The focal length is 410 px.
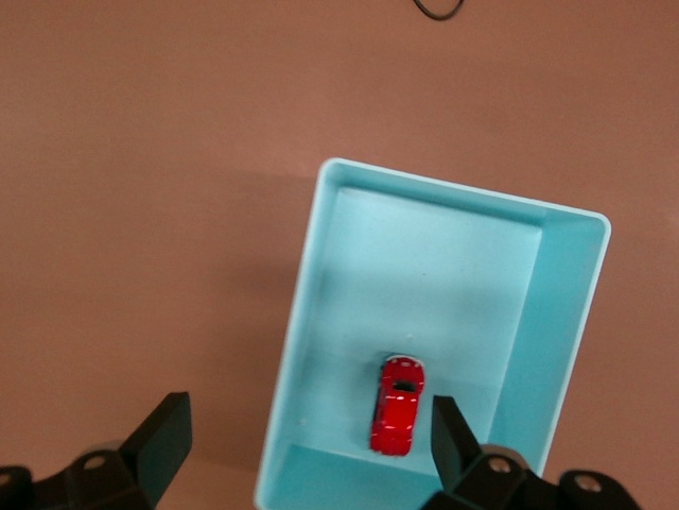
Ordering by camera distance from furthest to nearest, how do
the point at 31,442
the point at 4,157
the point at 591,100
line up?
the point at 31,442, the point at 4,157, the point at 591,100

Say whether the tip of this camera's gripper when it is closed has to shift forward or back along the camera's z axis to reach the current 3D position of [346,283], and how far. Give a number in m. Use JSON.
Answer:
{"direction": "forward", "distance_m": 0.275}

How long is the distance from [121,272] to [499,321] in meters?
0.41

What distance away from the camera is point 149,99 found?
1.404 ft

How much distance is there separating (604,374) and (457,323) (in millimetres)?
169

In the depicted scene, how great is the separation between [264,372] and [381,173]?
0.26 meters

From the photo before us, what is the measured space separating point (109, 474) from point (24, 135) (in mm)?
476

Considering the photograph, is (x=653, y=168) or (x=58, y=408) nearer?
(x=653, y=168)

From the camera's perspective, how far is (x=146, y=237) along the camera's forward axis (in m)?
0.44

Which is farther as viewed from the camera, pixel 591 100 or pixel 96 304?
pixel 96 304

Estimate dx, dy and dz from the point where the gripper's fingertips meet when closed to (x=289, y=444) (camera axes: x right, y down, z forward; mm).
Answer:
(-47, 144, 280)

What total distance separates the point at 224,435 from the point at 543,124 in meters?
0.48

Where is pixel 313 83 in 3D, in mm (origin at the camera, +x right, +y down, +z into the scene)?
(-29, -178, 420)

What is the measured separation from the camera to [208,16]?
16.42 inches

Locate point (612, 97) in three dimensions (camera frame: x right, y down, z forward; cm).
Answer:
(27.3, -16.1, 41.0)

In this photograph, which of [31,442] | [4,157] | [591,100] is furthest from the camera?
[31,442]

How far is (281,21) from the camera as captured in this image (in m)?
0.41

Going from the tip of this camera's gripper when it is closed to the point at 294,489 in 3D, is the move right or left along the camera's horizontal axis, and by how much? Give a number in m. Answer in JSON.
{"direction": "left", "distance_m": 0.035}

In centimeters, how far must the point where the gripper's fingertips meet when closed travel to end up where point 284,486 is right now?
28.1

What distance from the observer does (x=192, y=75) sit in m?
0.42

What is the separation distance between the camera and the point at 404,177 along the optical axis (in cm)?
32.7

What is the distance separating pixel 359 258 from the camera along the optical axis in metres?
0.43

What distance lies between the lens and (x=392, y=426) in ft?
1.30

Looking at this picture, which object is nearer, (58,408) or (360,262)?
(360,262)

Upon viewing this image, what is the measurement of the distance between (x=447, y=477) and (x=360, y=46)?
40.3 centimetres

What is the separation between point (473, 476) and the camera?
0.10 metres

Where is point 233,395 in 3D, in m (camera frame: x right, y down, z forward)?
(-0.121, 0.156, 0.458)
